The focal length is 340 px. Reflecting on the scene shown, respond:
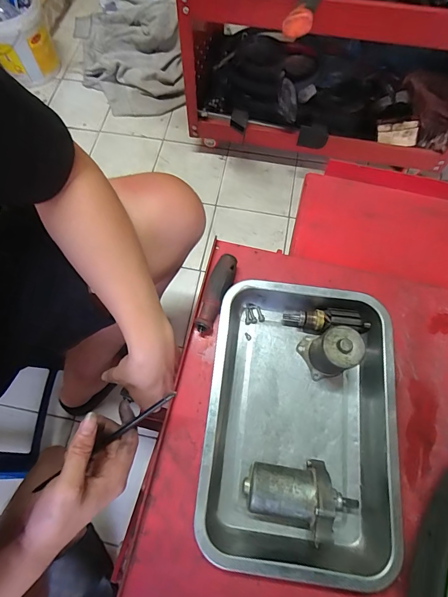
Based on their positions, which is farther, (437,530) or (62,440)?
(62,440)

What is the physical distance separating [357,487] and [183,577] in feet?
0.711

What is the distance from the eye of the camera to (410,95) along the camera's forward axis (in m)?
0.829

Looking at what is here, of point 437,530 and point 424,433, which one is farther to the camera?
point 424,433

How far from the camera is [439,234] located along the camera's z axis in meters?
0.522

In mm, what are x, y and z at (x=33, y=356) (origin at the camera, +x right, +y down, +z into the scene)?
(-249, 76, 439)

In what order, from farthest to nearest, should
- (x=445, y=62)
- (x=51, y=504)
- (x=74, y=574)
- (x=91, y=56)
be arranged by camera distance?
(x=91, y=56)
(x=445, y=62)
(x=74, y=574)
(x=51, y=504)

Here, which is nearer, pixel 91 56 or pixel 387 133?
pixel 387 133

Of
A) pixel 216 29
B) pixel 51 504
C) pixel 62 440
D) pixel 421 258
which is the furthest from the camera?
pixel 216 29

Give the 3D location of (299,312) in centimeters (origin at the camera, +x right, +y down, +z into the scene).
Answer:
(10.0, 1.9, 45.9)

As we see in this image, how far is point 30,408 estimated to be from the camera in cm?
73.9

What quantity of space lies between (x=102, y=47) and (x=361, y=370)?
1.294m

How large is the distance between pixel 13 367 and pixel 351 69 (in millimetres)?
1104

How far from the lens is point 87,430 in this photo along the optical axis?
1.126 feet

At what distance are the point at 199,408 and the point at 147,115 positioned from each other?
93.6 centimetres

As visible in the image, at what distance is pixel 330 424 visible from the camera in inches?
16.84

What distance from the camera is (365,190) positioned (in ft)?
1.846

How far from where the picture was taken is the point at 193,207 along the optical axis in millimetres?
473

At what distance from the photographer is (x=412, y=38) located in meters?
0.620

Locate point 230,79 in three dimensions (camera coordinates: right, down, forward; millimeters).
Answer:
(17, -597, 921)

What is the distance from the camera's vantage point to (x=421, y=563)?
13.65 inches

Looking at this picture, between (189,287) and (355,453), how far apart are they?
51.7 cm

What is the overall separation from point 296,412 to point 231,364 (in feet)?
0.329
